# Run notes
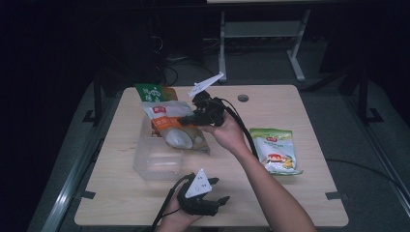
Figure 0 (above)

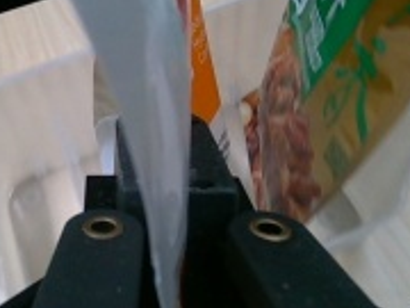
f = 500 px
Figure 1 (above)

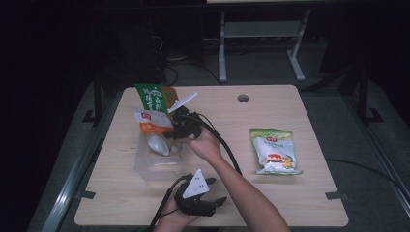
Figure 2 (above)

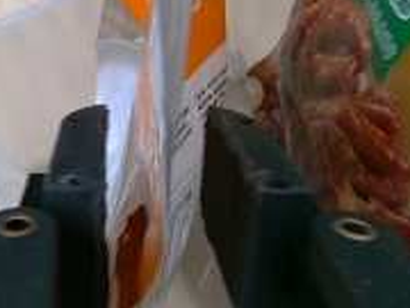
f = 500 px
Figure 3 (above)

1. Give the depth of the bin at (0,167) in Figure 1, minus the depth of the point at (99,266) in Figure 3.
240 mm
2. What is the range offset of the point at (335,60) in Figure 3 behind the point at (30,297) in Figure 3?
~113 mm
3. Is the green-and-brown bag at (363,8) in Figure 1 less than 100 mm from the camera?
no
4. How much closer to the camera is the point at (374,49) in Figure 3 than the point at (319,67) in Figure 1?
86 mm
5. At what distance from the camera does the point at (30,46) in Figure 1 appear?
~410 mm
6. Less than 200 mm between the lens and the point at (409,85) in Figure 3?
yes
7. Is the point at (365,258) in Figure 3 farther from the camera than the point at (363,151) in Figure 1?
no
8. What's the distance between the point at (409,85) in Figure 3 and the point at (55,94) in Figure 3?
~143 mm
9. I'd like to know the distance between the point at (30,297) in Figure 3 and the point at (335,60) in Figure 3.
~137 mm
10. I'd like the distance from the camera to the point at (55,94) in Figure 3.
~216 mm
